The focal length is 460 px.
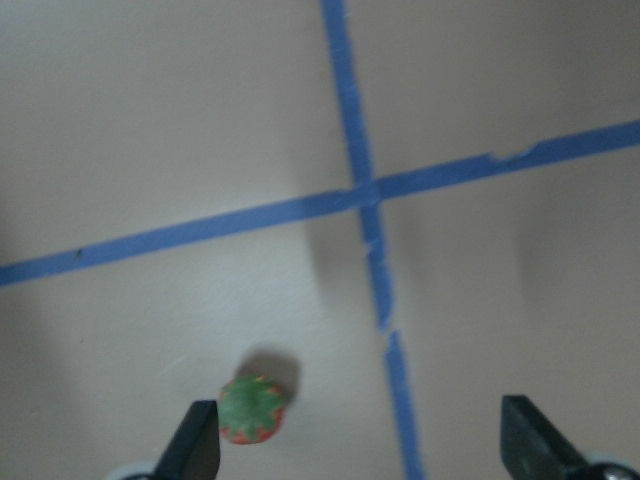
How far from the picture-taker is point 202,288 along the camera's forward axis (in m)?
0.22

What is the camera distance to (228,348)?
8.69 inches

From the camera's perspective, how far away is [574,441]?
212 mm

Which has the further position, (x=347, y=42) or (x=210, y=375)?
(x=210, y=375)

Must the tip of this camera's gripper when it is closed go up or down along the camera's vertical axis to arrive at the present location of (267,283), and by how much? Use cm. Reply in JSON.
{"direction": "up", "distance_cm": 3.9}

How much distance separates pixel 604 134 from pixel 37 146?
0.808 ft

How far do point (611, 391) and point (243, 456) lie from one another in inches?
6.88

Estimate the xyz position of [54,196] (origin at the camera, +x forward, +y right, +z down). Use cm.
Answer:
(21.6, -12.4, -2.1)

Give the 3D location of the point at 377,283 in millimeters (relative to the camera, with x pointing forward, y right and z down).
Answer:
(207, 25, 19)

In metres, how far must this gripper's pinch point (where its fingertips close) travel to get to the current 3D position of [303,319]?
0.06

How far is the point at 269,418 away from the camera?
20.3 cm

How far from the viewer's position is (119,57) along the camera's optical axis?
20.1 centimetres

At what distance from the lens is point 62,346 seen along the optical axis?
0.23 metres

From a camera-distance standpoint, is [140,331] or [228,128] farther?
[140,331]

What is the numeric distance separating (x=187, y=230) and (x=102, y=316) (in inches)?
2.45

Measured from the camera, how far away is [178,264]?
216mm

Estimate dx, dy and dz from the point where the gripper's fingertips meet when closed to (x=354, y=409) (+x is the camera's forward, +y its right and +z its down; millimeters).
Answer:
(59, 3, 22)

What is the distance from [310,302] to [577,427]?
135mm

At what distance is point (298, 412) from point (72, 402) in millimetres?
116

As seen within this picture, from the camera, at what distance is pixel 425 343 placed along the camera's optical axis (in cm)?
21.0

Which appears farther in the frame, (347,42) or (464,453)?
(464,453)

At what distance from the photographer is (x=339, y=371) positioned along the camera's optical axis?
217mm

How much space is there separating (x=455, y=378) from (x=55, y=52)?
0.757ft

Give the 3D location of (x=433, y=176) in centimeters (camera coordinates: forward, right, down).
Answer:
(19.7, 4.7, -2.8)

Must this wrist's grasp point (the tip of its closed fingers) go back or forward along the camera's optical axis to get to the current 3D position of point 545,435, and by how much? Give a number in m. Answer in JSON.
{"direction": "back", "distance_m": 0.041}
